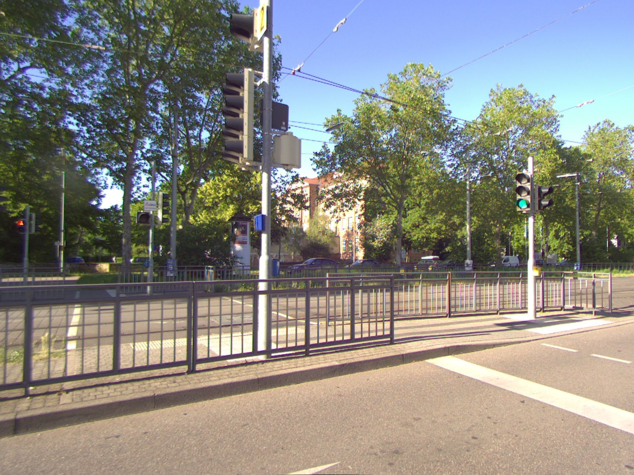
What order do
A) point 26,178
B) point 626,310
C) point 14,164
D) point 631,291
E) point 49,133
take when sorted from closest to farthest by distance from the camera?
point 626,310, point 631,291, point 49,133, point 14,164, point 26,178

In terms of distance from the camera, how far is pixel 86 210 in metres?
44.8

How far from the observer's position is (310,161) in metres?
34.3

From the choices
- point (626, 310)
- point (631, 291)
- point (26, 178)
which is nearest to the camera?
point (626, 310)

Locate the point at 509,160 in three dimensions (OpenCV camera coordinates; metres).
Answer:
(18.53, -7.16, 37.20)

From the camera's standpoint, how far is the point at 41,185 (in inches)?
1365

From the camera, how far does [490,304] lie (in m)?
9.80

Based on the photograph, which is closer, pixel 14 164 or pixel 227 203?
pixel 14 164

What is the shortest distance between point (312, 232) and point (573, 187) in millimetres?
43144

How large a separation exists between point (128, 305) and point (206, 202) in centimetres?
3804

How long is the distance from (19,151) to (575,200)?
5627 centimetres

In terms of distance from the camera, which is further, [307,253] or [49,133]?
[307,253]

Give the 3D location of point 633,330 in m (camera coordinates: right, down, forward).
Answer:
(5.88, 1.66, 7.11)

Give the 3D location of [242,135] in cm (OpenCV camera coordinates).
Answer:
(-89, -118, 473)

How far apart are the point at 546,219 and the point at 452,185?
1901 cm

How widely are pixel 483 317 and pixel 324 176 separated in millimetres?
27721

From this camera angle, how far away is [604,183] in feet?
154

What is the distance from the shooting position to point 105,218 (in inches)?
1567

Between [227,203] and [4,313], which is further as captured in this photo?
[227,203]

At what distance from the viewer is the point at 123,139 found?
62.3 feet

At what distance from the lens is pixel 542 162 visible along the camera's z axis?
116ft

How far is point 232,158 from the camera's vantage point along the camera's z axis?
5.17 meters

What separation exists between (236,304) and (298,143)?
5606mm
